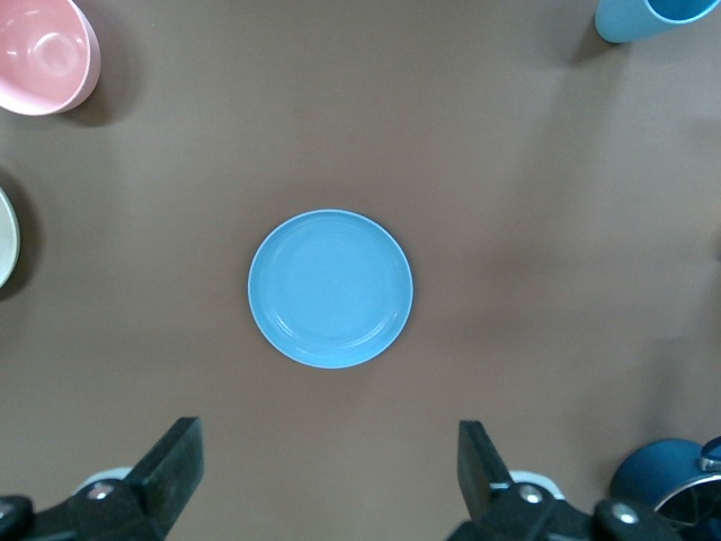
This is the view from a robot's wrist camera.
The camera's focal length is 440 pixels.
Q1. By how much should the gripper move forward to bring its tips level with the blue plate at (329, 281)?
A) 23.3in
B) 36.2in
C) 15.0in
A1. C)

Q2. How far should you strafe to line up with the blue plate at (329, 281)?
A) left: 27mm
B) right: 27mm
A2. A)

